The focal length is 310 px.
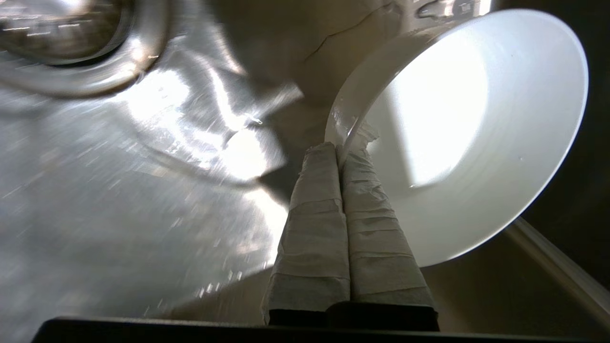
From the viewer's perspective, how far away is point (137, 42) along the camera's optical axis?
0.169 metres

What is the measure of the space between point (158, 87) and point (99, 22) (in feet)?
0.142

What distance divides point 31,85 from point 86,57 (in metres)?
0.036

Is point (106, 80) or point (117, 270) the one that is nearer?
point (106, 80)

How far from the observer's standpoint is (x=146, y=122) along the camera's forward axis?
0.666 ft

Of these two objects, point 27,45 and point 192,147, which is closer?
point 27,45

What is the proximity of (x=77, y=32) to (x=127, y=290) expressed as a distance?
0.219 meters

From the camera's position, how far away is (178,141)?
0.215 meters

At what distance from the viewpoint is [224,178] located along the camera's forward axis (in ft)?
0.816

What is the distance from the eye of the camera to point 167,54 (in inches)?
7.20

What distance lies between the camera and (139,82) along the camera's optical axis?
0.598ft

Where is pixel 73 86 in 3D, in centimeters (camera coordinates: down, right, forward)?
(-4.9, -13.1, 17.2)

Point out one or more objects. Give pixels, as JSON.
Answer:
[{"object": "white bowl", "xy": [476, 134]}]

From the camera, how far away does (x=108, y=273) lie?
25.6 cm

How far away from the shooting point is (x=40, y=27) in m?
0.153

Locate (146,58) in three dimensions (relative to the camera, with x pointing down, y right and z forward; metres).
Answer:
(-0.066, -0.092, 0.176)

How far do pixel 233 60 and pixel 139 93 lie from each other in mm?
64
